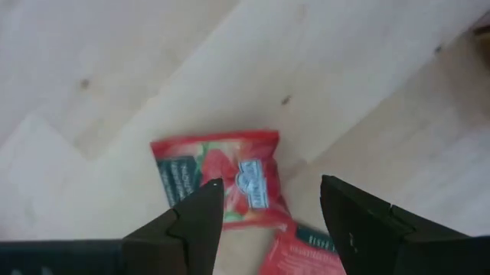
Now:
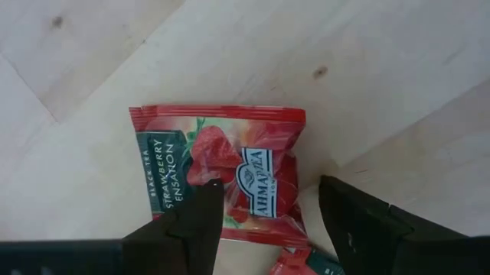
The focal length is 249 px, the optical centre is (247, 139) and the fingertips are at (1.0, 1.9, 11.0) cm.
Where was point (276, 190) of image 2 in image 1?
[266, 188]
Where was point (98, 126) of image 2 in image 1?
[123, 159]
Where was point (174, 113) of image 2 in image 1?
[184, 143]
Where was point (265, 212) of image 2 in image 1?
[260, 205]
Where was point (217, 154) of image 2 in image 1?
[220, 169]
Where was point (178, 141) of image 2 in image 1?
[190, 164]
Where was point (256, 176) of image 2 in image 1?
[250, 180]
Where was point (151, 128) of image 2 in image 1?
[168, 156]
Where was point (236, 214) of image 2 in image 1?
[239, 209]
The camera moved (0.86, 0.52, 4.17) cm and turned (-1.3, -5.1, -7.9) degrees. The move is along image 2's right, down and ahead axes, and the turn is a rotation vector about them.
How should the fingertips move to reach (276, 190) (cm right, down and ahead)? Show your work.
Same point in image 1: (266, 188)
Lens distortion: small
Corrected for the turn = (266, 188) rotated by (1.3, 5.1, 7.9) degrees = (282, 186)
Parallax in x = 282 - 276 = 6 px, too small to triangulate
Depth by eye ≈ 10.0 cm
Right of the camera = (x - centre x) × depth / focal length = (276 - 247) × 10.0 / 249 = 1.2 cm
Down from the camera = (y - centre y) × depth / focal length = (190 - 139) × 10.0 / 249 = 2.0 cm
From the fingertips = (right, down, depth) - fingertips = (1.2, 2.0, 10.0) - (1.0, 1.9, 11.0) = (0.2, 0.1, -1.0) cm
Between the fingers? yes
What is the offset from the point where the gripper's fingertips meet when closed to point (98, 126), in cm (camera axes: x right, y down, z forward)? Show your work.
Same point in image 1: (123, 159)
Lens distortion: small
Corrected for the turn = (123, 159) rotated by (1.3, 5.1, 7.9) degrees = (148, 138)
Parallax in x = 148 - 98 = 50 px
Pixels from centre = 148 - 247 = -99 px
Depth = (focal length × move right - pixels from centre × move ahead) / parallax = (249 × 0.86 - (-99) × 4.17) / 50 = (214.14 - (-412.83)) / 50 = 626.97 / 50 = 12.5 cm
Right of the camera = (x - centre x) × depth / focal length = (98 - 247) × 12.5 / 249 = -7.5 cm
Down from the camera = (y - centre y) × depth / focal length = (126 - 139) × 12.5 / 249 = -0.7 cm
From the fingertips = (right, down, depth) - fingertips = (-7.5, -0.7, 12.5) - (1.0, 1.9, 11.0) = (-8.5, -2.6, 1.5) cm
Between the fingers? no
